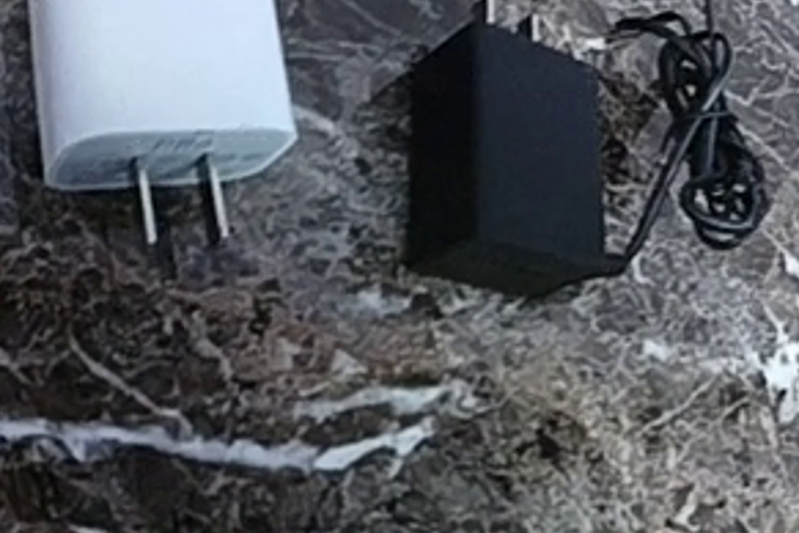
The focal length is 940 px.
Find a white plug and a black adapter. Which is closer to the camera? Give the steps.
White plug: at (157, 37), depth ≈ 13.9 cm
Black adapter: at (506, 111), depth ≈ 18.1 cm
Depths: 13.9 < 18.1
Answer: white plug
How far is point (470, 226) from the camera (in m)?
0.174
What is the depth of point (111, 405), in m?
0.153
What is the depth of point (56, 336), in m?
0.149
